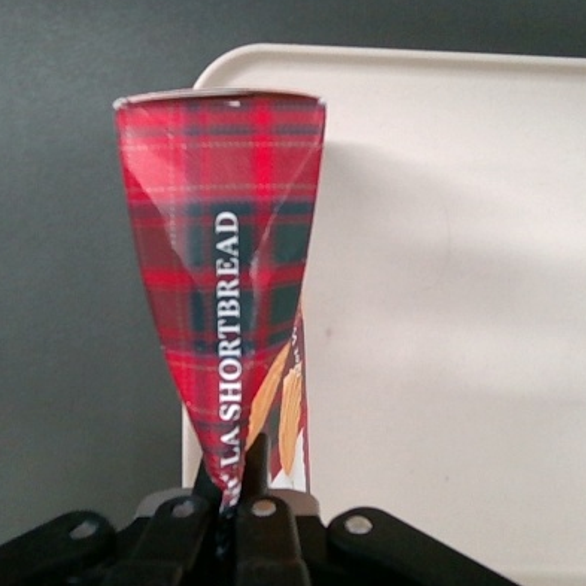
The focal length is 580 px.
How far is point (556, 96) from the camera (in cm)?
25.8
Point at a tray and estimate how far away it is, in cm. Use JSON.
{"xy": [509, 325], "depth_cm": 27.8}
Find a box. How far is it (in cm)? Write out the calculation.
Pixel: (227, 282)
Opposite edges: (219, 94), (219, 489)
Size in pixels = 489 - 94 = 395 px
Actual size ≈ 8.2 cm
Distance from the camera = focal length · actual size / size in pixels = 580 · 8.2 / 395 = 12.0 cm
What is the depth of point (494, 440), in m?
0.289
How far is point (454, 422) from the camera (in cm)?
28.7
